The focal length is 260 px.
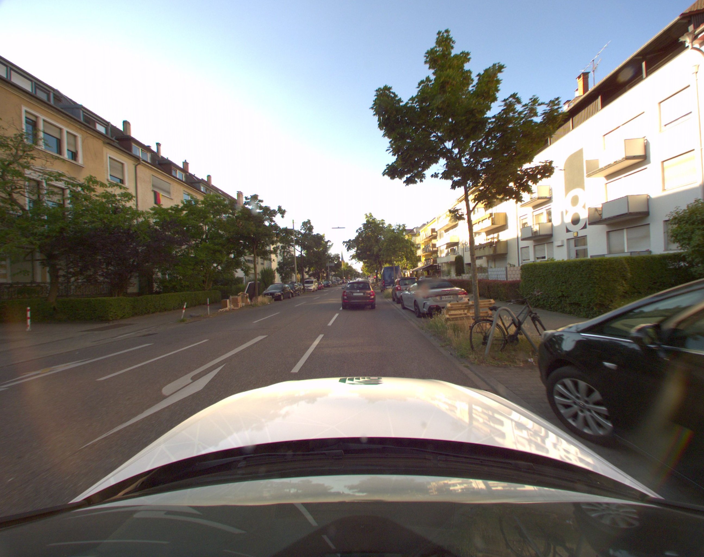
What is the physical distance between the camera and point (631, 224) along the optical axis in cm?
1389

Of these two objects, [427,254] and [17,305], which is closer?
[17,305]

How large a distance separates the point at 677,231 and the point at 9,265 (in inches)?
1146

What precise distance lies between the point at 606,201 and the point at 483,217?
12026 millimetres

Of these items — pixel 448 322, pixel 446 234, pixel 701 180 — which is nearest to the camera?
pixel 448 322

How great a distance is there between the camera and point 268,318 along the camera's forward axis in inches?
446

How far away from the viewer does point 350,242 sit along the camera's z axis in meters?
38.6

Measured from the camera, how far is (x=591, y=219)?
1529 cm

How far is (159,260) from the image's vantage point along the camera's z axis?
13.9 meters

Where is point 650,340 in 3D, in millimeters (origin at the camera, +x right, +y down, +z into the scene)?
(1965, 417, 1763)

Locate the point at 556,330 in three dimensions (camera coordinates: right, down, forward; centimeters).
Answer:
(213, 56, 282)

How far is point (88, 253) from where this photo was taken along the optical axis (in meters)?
11.3

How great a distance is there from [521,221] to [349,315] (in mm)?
20696

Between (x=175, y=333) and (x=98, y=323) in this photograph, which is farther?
(x=98, y=323)

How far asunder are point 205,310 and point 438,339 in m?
15.5

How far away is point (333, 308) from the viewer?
13926 mm

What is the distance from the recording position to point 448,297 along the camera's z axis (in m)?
9.32

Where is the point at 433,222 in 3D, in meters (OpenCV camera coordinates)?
(14.77, -10.33, 50.50)

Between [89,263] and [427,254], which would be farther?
[427,254]

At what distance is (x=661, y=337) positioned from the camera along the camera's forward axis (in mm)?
1636

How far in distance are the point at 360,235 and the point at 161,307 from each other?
2610 centimetres

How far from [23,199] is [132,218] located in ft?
16.7

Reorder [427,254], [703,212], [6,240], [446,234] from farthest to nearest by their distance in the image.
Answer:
[427,254], [446,234], [6,240], [703,212]
